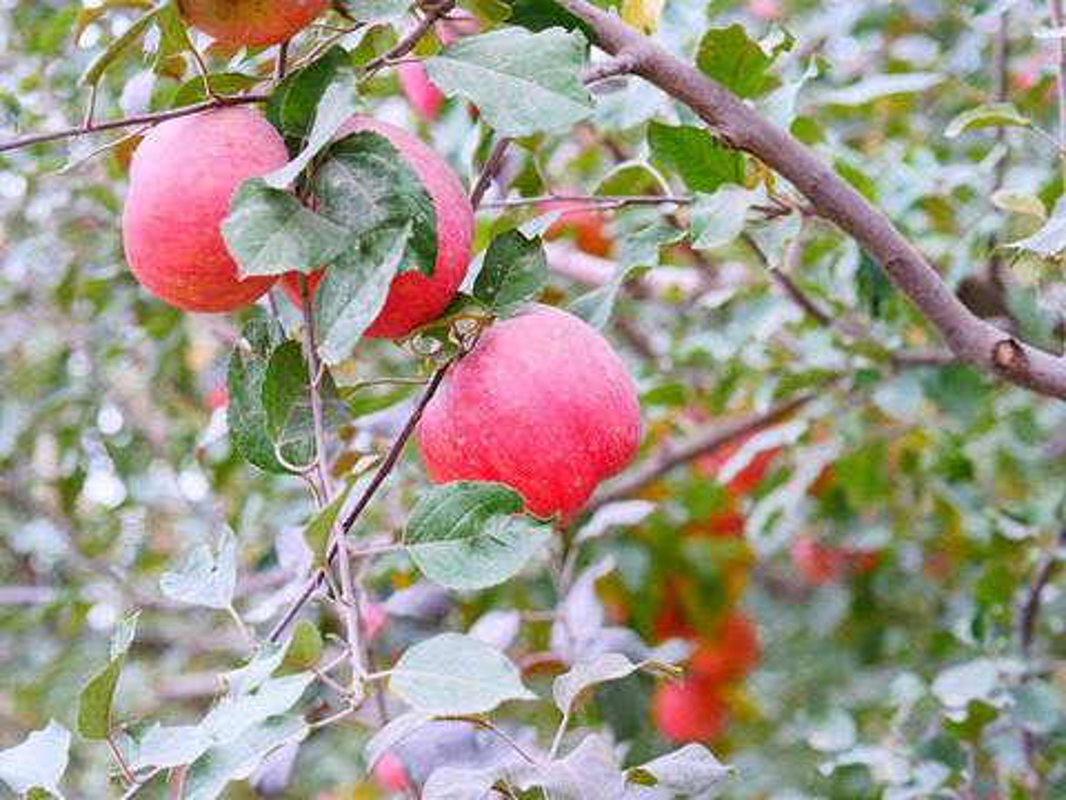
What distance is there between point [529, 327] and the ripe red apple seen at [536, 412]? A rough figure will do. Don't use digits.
Thirty-eight millimetres.
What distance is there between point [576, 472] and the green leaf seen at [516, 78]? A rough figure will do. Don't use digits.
One hundred fifty-two millimetres.
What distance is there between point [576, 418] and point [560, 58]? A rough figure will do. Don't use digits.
One hundred thirty-seven millimetres.
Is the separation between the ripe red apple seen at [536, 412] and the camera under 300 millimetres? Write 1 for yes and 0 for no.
0
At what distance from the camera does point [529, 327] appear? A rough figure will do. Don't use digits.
Six hundred thirty-four millimetres.
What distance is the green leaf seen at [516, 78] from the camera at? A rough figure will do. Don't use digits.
Five hundred seventy-two millimetres.
